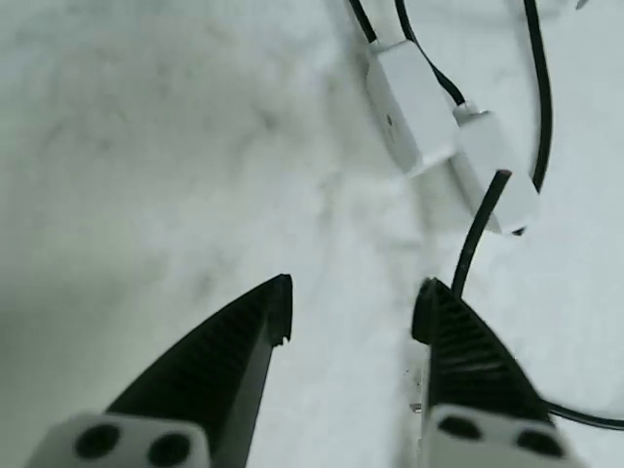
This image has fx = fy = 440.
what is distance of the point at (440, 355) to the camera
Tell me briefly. Close to 0.097 m.
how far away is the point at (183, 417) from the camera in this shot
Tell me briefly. The camera is 0.080 m from the point at (183, 417).
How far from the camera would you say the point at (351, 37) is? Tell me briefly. I'd estimate 0.195 m.
